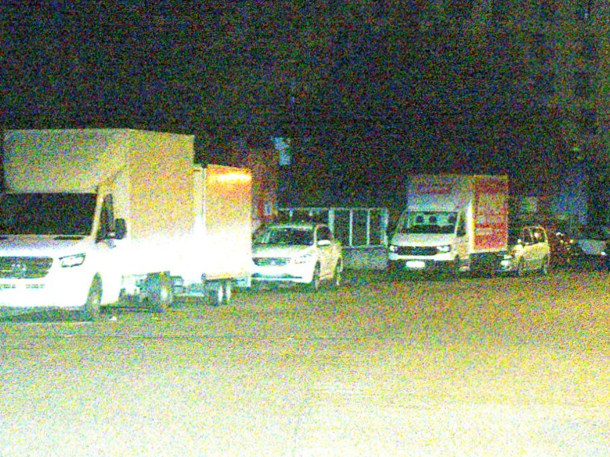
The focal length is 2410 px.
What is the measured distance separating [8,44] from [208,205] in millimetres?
4700

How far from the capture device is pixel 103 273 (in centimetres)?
3795

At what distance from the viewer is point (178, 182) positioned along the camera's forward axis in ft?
137

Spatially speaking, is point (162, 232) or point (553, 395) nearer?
point (553, 395)

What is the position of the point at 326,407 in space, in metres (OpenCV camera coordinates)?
(0.20, 1.62, 21.82)

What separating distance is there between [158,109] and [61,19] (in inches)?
484

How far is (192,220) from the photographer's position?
4270 cm

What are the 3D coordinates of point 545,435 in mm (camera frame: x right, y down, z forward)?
(1940, 1661, 19530)

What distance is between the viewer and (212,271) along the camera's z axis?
45123 millimetres

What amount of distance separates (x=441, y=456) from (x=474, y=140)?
207 ft

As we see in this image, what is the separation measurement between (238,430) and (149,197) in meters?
20.9

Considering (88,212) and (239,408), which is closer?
(239,408)

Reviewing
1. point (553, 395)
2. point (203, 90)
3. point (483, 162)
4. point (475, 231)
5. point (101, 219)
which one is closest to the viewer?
point (553, 395)

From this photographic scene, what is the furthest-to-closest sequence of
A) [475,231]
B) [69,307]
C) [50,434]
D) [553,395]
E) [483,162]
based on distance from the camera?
1. [483,162]
2. [475,231]
3. [69,307]
4. [553,395]
5. [50,434]

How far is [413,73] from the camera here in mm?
80327

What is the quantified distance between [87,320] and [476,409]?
1676cm

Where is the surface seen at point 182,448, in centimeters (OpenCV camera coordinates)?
(-89, 158, 1735)

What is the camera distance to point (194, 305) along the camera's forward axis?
4314 cm

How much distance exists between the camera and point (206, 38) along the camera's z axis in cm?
5756

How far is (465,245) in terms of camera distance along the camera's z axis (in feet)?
235

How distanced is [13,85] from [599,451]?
88.2 ft

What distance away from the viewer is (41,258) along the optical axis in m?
37.9

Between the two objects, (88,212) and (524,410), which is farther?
(88,212)
